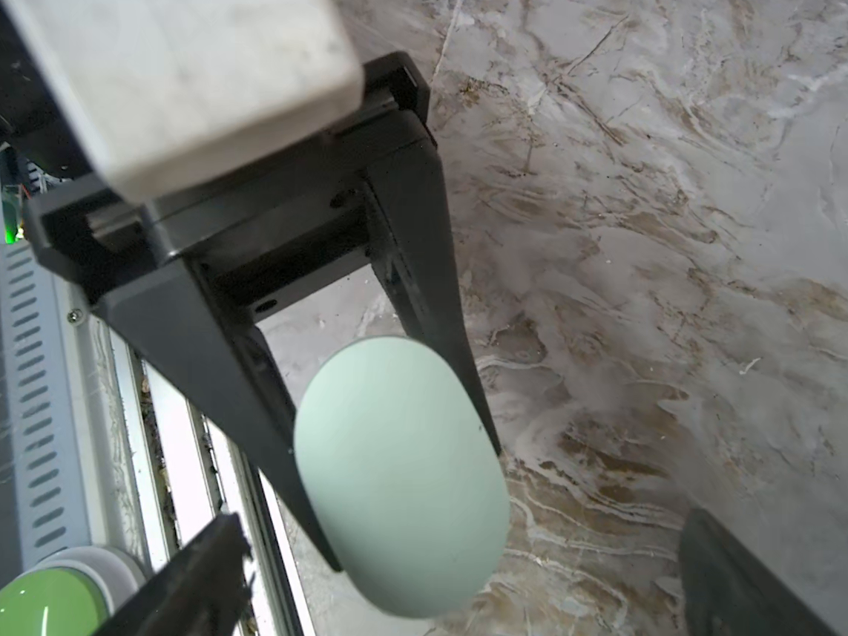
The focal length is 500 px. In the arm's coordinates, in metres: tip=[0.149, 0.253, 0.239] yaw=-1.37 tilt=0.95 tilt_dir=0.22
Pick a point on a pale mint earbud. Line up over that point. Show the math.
Pale mint earbud: pixel (401, 470)
Going straight down, the gripper lands at: (459, 539)
Gap right in the picture ≈ -0.013 m
Gap up in the picture ≈ 0.013 m
Picture right, in the arm's axes = (cos(yaw), sin(yaw)) = (cos(-1.37), sin(-1.37)) = (0.199, -0.980)
Picture up, in the arm's axes = (-sin(yaw), cos(yaw)) = (0.980, 0.199)
Move = gap right * picture right + gap up * picture up = -0.013 * (0.199, -0.980) + 0.013 * (0.980, 0.199) = (0.010, 0.015) m
Goal = tip + move = (0.149, 0.253) + (0.010, 0.015) = (0.159, 0.268) m
Length of the move = sqrt(0.010^2 + 0.015^2) = 0.018 m
Lined up before the move (within 0.02 m)? 0.018 < 0.02, so yes
